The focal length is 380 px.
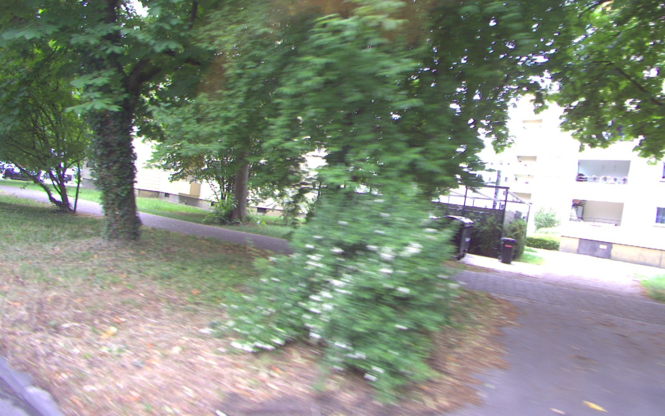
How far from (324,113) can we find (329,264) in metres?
1.41

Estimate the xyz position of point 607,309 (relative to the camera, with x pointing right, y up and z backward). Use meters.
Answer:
(5.45, -1.94, -7.19)

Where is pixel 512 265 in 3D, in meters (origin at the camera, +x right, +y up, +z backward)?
(6.66, -2.04, -13.56)

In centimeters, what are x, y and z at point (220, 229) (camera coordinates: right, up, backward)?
(-398, -75, -1356)

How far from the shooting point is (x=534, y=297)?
767cm

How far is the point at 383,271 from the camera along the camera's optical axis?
297 cm

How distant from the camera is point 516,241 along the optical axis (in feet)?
50.3

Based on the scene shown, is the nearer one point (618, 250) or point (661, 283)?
point (661, 283)

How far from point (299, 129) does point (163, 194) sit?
28.1 meters

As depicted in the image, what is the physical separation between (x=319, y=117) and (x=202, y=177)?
64.3 feet

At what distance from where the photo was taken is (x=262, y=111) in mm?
5438

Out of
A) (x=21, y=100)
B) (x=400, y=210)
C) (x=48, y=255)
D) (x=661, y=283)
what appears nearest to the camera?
(x=400, y=210)

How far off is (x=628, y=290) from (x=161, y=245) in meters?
12.5

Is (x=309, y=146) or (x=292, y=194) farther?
(x=292, y=194)

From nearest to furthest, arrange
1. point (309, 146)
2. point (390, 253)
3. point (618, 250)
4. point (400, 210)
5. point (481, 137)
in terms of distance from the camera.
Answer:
point (390, 253) → point (400, 210) → point (309, 146) → point (481, 137) → point (618, 250)

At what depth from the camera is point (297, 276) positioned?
6621mm

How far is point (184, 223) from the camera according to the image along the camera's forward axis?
46.9 ft

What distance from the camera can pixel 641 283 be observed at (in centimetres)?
1245

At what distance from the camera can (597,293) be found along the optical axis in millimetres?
8944

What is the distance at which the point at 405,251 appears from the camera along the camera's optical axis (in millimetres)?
3058

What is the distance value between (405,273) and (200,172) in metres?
19.5

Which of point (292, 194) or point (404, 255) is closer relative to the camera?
point (404, 255)

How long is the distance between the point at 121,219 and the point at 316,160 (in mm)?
4428
